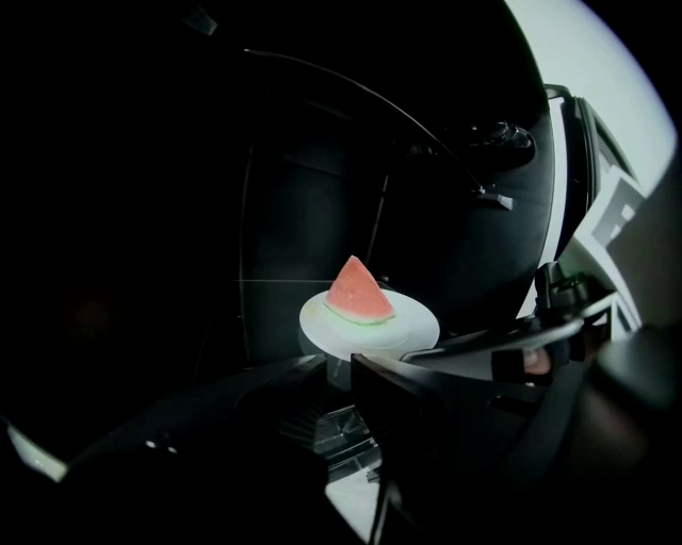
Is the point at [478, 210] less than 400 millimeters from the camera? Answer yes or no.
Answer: yes
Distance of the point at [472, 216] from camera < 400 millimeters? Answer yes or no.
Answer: yes
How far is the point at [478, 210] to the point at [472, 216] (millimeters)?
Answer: approximately 14 millimeters
